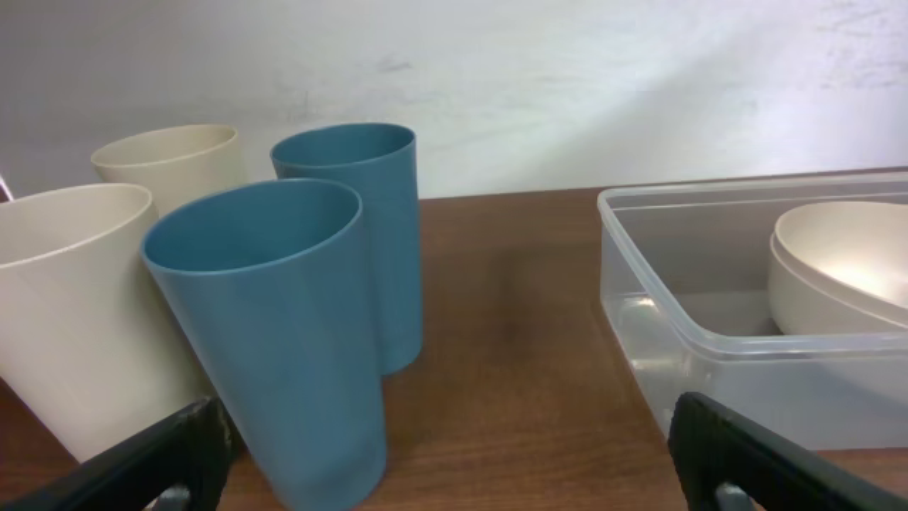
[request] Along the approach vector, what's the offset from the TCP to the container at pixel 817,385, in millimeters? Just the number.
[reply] 108
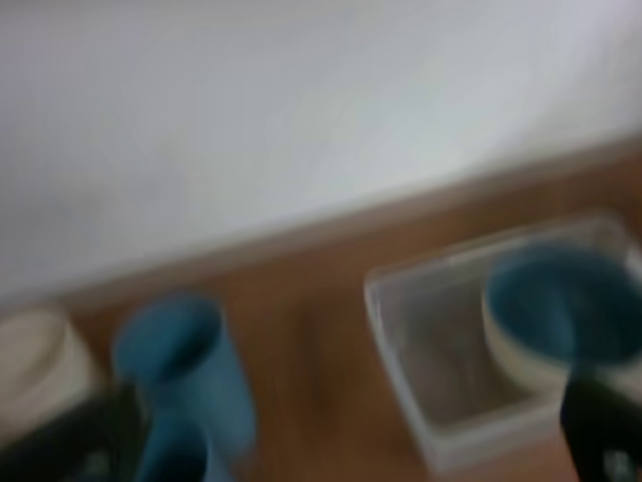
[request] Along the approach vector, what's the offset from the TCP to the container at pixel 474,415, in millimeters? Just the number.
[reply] 264
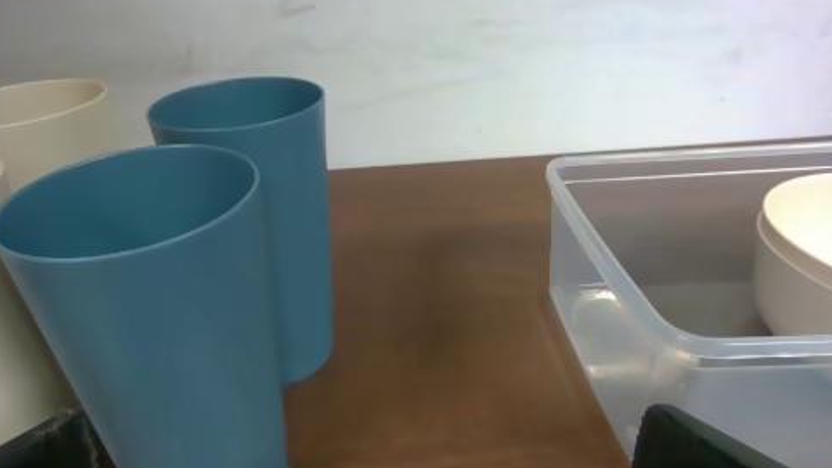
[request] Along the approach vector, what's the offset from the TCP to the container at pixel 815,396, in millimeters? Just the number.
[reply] 108
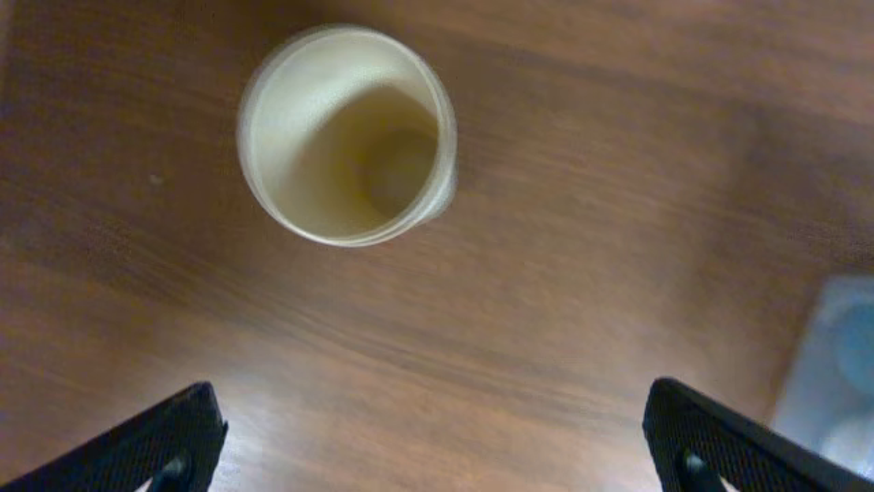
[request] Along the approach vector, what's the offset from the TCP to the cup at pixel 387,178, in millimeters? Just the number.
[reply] 276
